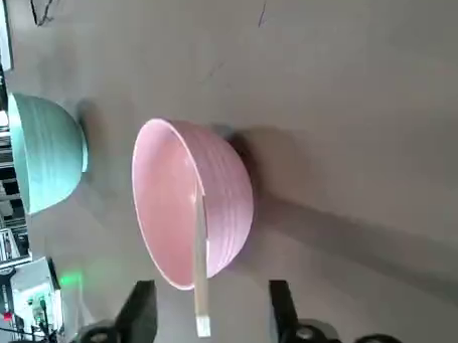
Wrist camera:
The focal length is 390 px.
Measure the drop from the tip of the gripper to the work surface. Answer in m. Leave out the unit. 0.092
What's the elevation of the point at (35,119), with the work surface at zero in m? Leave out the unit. 0.077
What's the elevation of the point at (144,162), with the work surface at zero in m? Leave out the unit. 0.050
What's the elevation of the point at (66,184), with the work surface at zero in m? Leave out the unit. 0.044
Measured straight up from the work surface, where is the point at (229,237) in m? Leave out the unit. 0.040
